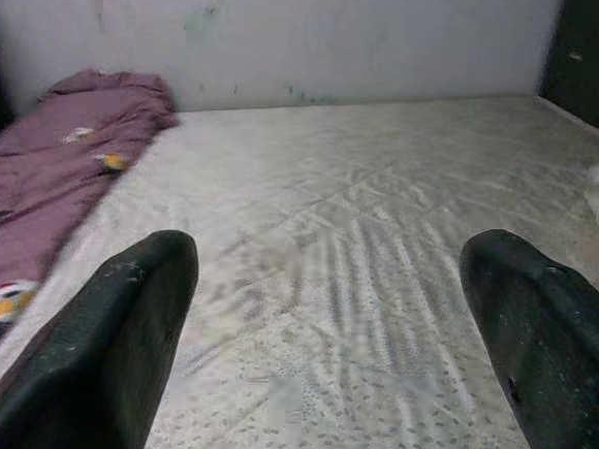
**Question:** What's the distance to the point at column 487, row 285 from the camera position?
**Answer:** 8.8 cm.

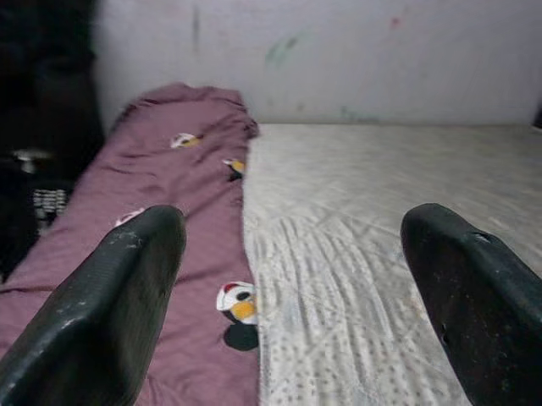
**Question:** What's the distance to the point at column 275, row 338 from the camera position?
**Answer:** 52.2 cm.

